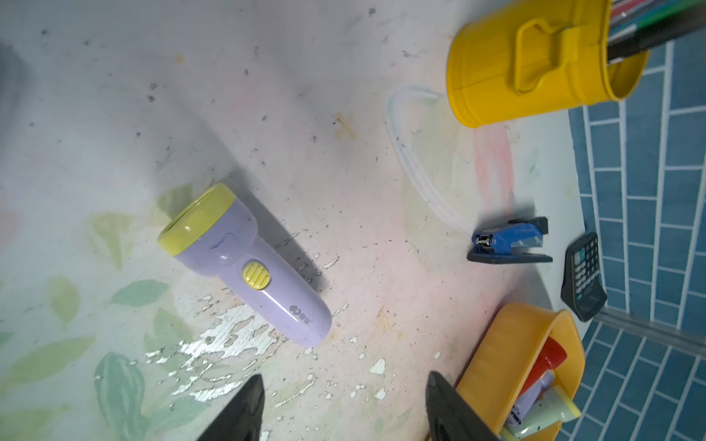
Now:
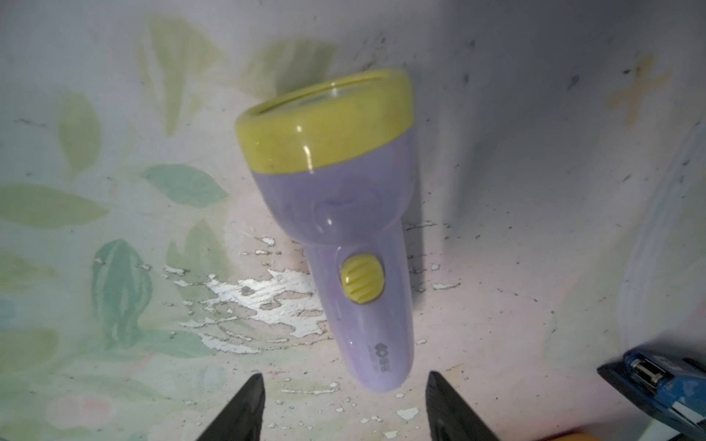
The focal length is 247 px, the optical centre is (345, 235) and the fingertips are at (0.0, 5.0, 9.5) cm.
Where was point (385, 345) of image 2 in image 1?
[295, 305]
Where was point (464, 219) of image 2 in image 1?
[312, 222]
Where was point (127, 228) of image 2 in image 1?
[111, 341]
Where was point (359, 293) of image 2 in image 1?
[259, 282]
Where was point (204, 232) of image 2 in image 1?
[163, 315]
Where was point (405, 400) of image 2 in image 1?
[368, 357]
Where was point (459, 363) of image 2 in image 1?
[380, 306]
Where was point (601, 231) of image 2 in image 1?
[389, 186]
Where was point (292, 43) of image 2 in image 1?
[169, 193]
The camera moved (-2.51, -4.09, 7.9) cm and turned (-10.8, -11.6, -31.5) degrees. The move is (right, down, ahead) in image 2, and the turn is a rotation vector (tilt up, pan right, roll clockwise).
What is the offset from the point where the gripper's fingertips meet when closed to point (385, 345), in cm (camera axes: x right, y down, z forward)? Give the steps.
In image 1: (295, 305)
Lens distortion: small
Without the rotation = (295, 305) rotated by (10.8, 11.6, 31.5) degrees = (329, 236)
Disparity in y = 236 - 345 = -109 px
Pixels from centre = 236 - 235 = 1 px
Depth = (focal length * move down - pixels from centre * move ahead) / disparity = (247 * (-4.09) - 1 * 7.9) / (-109) = (-1010.23 - 7.9) / (-109) = -1018.13 / (-109) = 9.3 cm
Right of the camera ~ 1.5 cm
Down from the camera ~ 3.9 cm
Offset = (right, down, depth) - fingertips = (1.5, 3.9, 9.3) - (0.0, 5.0, 9.5) = (1.5, -1.1, -0.2) cm
Is that point where the fingertips would close? maybe
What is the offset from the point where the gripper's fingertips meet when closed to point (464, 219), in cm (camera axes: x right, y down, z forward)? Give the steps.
In image 1: (312, 222)
Lens distortion: small
Without the rotation = (312, 222) rotated by (10.8, 11.6, 31.5) degrees = (384, 174)
Disparity in x = 384 - 464 = -80 px
Pixels from centre = 384 - 345 = 39 px
Depth = (focal length * move right - pixels from centre * move ahead) / disparity = (247 * (-2.51) - 39 * 7.9) / (-80) = (-619.97 - 308.1) / (-80) = -928.07 / (-80) = 11.6 cm
Right of the camera = (x - centre x) * depth / focal length = (464 - 345) * 11.6 / 247 = 5.6 cm
Down from the camera = (y - centre y) * depth / focal length = (219 - 235) * 11.6 / 247 = -0.8 cm
Offset = (right, down, depth) - fingertips = (5.6, -0.8, 11.6) - (0.0, 5.0, 9.5) = (5.6, -5.8, 2.1) cm
Is that point where the fingertips would close? no
